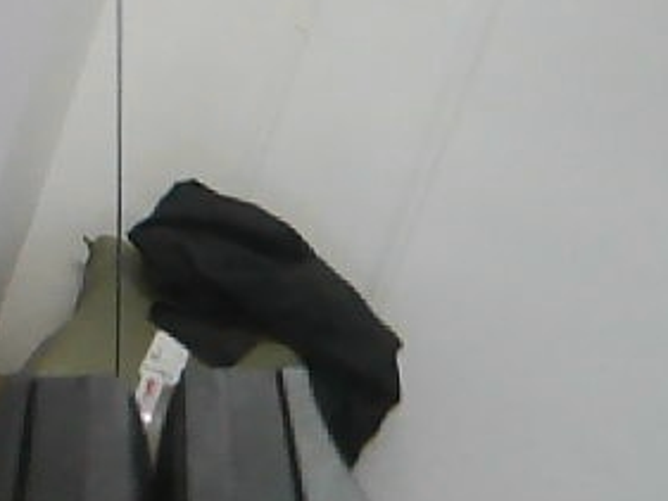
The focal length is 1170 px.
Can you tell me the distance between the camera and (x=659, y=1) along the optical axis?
2365mm

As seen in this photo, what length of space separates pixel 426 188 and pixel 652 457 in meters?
0.674

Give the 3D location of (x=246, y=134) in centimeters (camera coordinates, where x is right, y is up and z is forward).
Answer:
(-18.5, 24.9, 252.0)

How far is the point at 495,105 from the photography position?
2.436m

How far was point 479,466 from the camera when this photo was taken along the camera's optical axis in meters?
2.533

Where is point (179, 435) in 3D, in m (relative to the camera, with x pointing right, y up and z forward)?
(-0.013, -0.016, 0.100)

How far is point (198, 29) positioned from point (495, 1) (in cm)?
61.6

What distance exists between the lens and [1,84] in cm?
154.9

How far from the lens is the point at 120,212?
251.5 cm

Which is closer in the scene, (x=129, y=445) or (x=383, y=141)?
(x=129, y=445)

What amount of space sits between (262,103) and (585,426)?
91.8 centimetres

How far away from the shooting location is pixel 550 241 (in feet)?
8.059

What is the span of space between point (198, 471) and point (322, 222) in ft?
7.960

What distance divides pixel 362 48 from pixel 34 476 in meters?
2.407

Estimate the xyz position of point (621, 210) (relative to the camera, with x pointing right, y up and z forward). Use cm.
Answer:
(55.5, 8.3, 242.9)

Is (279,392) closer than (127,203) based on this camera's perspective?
Yes

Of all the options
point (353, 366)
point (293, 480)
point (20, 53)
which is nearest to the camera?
point (293, 480)

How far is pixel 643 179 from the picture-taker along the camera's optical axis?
7.921 ft

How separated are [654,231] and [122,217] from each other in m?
1.089

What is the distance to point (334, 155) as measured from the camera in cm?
249.9

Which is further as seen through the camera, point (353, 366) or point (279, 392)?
point (353, 366)

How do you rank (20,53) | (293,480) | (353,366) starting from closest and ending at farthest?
(293,480) < (20,53) < (353,366)

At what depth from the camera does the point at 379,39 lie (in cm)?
245.2
